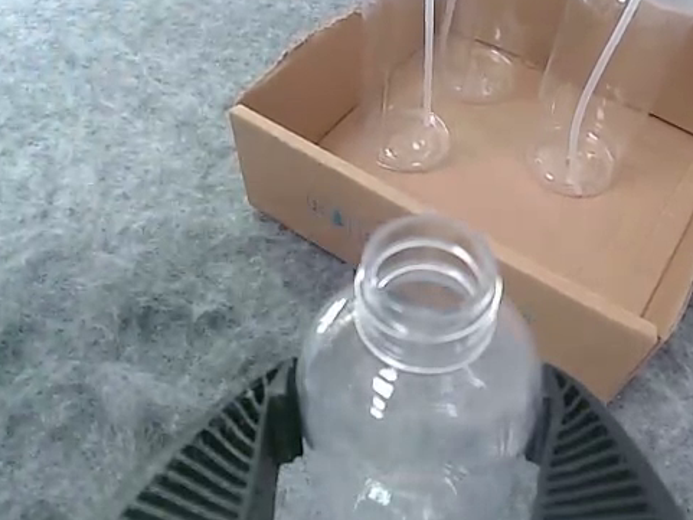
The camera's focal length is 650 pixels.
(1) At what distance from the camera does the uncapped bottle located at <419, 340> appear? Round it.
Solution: 10 centimeters
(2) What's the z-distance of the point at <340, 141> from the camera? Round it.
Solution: 29 centimeters
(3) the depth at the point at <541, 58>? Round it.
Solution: 32 centimeters
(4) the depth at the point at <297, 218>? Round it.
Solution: 25 centimeters
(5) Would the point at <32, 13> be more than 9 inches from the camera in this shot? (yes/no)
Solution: yes
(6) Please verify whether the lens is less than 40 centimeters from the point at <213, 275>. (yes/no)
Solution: yes
